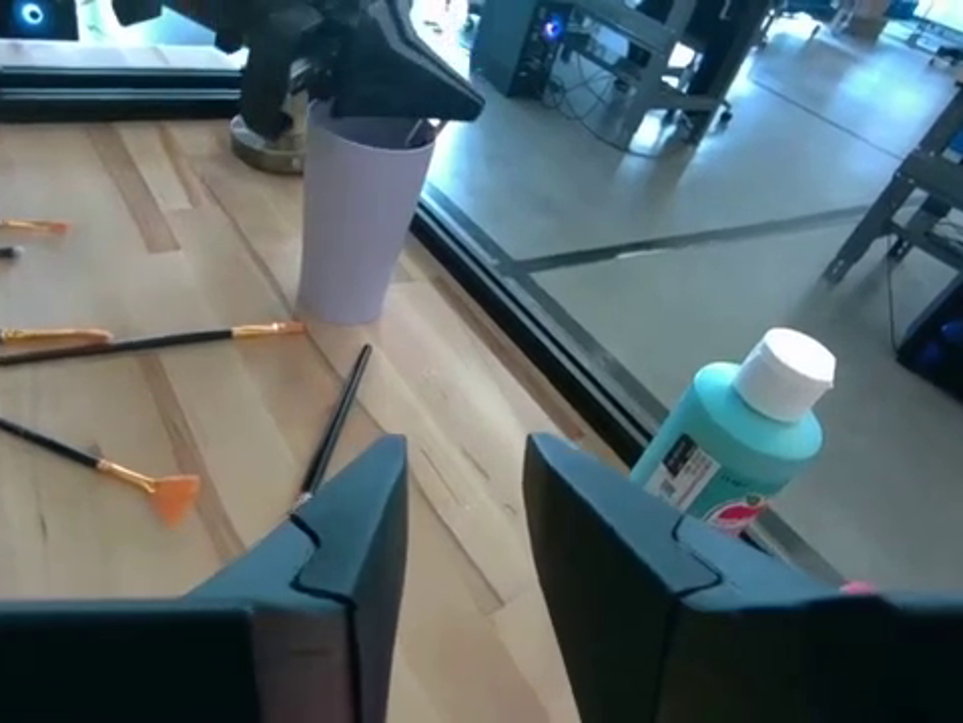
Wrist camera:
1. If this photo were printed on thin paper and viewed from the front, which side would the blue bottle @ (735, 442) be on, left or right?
Right
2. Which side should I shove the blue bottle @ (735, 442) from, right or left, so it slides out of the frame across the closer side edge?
Left
